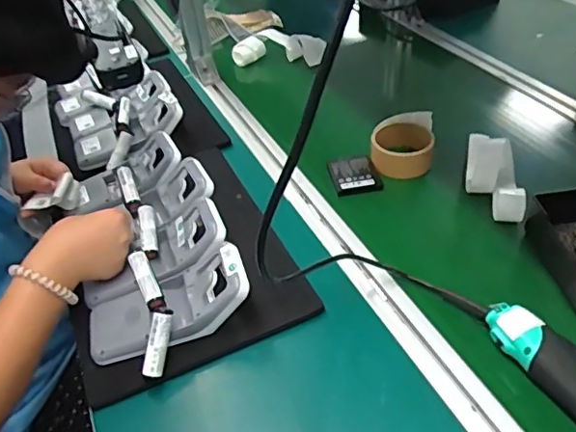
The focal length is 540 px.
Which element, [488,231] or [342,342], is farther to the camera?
[488,231]

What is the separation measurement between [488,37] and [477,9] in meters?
0.069

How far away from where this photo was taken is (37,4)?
47.6 cm

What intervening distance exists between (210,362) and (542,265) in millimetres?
382

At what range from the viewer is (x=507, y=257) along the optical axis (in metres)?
0.634

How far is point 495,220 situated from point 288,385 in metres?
0.329

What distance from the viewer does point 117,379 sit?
527 millimetres

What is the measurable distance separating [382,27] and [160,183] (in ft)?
2.195

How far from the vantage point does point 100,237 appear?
559mm

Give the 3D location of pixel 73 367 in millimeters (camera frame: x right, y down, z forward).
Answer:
(-279, 198, 699)

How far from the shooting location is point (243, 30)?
112.9 cm

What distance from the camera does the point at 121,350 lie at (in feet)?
1.732

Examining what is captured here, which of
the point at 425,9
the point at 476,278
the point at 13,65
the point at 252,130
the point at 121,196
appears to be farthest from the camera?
the point at 425,9

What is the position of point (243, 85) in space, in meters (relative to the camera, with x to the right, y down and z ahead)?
(-0.087, -0.254, 1.050)

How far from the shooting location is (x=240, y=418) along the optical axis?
501mm

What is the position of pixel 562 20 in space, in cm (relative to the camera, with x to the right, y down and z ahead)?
(57.9, -41.3, 115.4)

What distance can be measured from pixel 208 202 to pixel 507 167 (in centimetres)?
39.0

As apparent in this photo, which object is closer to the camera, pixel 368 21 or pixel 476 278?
pixel 476 278

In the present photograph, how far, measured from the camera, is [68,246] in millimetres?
546

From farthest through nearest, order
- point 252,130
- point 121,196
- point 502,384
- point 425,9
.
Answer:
point 425,9 > point 252,130 > point 121,196 > point 502,384

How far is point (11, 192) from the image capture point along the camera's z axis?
674mm

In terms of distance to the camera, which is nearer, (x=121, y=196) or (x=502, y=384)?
(x=502, y=384)

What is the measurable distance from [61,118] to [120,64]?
1.211ft
